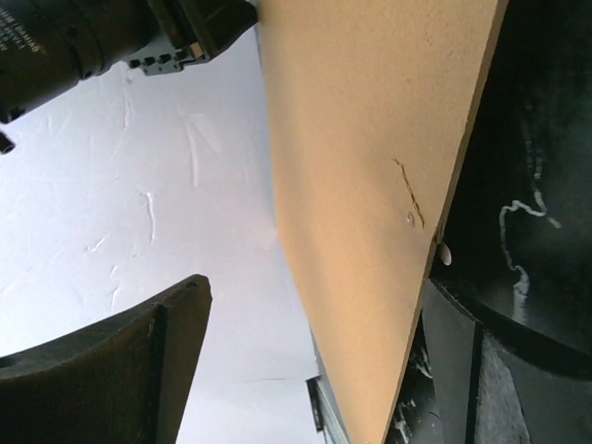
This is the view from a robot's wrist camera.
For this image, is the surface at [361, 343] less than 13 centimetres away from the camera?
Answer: nope
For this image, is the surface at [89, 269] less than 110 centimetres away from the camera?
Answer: yep
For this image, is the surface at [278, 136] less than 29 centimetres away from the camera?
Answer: nope
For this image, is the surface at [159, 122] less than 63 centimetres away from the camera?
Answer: yep
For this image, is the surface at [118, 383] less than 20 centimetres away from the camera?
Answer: yep
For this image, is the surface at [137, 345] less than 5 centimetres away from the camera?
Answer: nope
